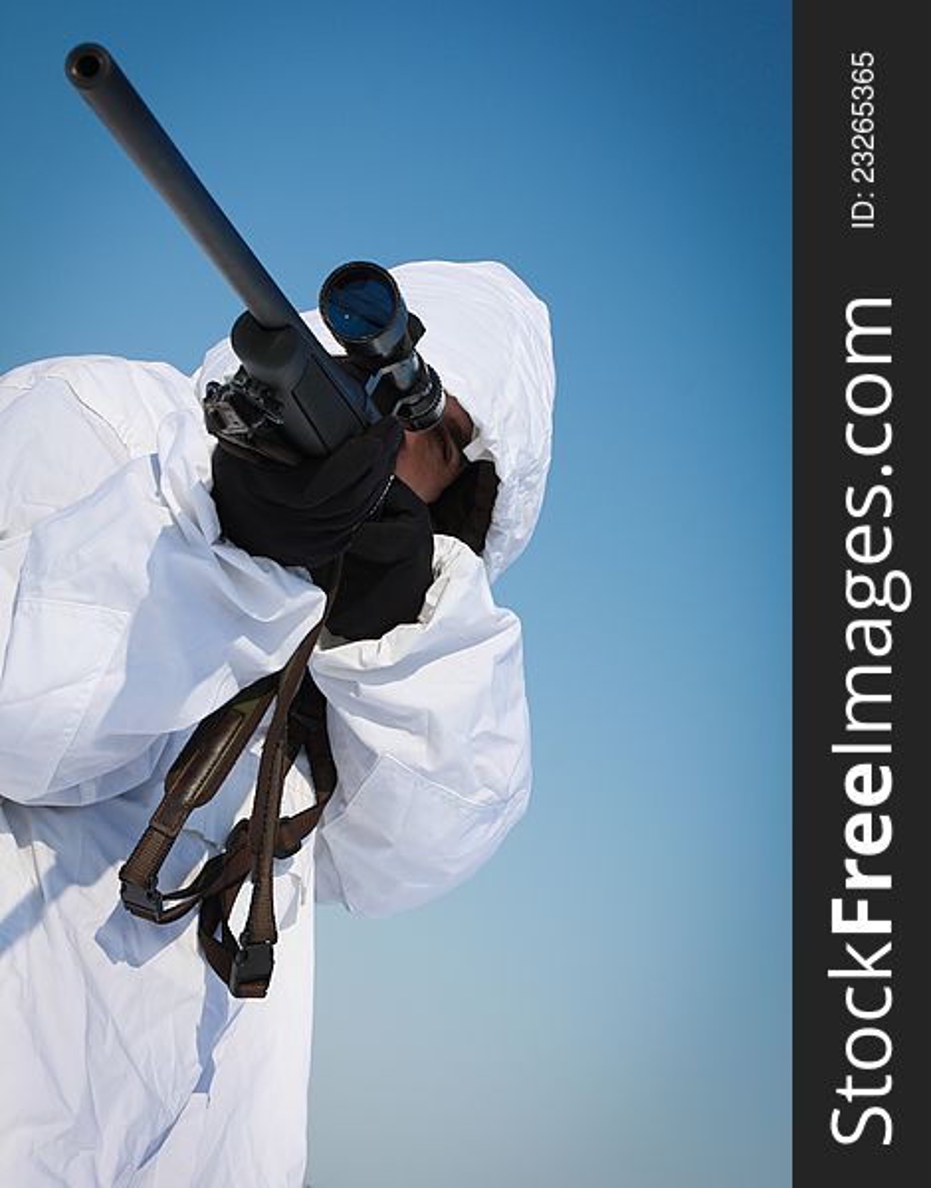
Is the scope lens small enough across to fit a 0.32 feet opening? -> yes
